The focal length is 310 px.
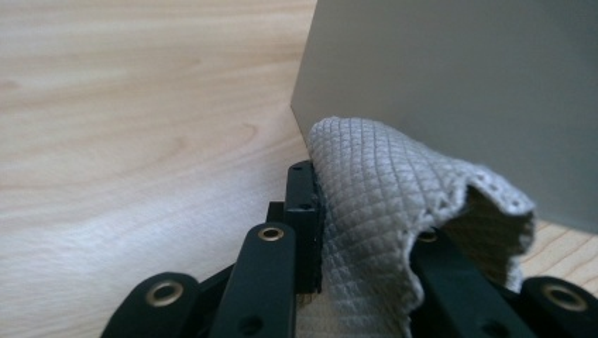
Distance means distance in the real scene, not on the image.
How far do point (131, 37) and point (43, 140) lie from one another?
89mm

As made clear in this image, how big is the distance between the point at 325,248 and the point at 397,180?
29mm

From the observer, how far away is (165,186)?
6.13 inches

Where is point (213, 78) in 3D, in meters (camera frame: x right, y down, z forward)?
(-0.056, -0.060, 0.199)

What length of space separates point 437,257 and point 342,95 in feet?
0.33

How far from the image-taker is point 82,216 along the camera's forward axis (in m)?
0.14

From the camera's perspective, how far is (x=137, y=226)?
0.470 feet

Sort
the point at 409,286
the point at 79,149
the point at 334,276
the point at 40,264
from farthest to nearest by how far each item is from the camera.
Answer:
1. the point at 79,149
2. the point at 40,264
3. the point at 334,276
4. the point at 409,286

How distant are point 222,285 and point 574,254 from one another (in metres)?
0.23

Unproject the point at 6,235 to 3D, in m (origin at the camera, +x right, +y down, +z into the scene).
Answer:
(-0.125, 0.028, 0.129)

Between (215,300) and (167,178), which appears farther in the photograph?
(167,178)

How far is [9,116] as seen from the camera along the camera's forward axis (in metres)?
0.16

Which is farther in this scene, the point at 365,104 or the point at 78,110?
the point at 78,110

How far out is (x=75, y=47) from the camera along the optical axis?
187mm

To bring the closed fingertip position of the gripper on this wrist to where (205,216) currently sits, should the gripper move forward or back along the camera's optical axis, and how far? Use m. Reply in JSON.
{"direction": "forward", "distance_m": 0.039}

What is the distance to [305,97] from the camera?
0.18 meters

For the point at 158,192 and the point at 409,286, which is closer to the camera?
the point at 409,286

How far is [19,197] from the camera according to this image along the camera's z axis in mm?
138

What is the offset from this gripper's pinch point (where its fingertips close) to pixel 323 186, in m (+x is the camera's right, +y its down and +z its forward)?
(-0.002, -0.002, -0.021)

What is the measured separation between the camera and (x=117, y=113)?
0.17 m

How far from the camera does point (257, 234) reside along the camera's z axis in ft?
0.24

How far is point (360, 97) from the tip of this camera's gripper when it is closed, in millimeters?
46

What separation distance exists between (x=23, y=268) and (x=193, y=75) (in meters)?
0.13

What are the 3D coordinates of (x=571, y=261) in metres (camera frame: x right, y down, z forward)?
(0.167, 0.056, 0.187)

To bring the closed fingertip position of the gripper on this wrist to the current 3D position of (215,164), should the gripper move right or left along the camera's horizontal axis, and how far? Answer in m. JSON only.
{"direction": "left", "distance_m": 0.056}

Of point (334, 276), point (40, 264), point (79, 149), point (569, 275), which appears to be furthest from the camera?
point (569, 275)

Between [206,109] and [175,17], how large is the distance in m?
0.09
